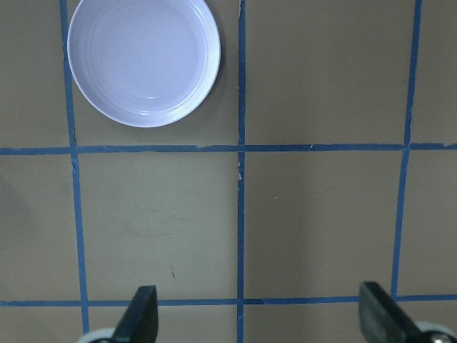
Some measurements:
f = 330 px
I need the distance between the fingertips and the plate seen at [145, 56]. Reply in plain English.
That's about 392 mm.
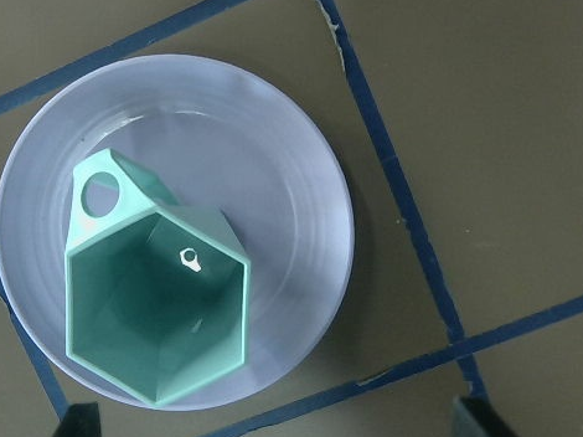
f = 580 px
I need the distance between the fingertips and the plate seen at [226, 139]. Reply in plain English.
That's about 195 mm.
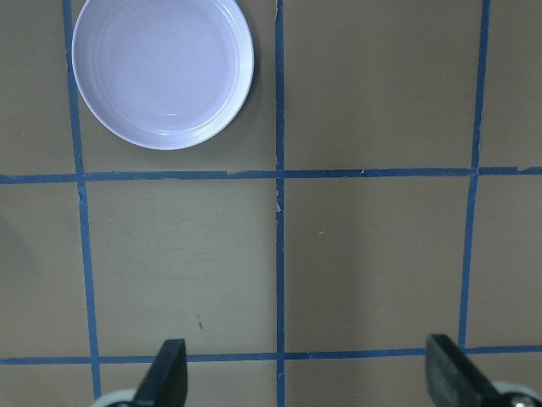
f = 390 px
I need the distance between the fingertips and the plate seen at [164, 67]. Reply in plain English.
That's about 395 mm.
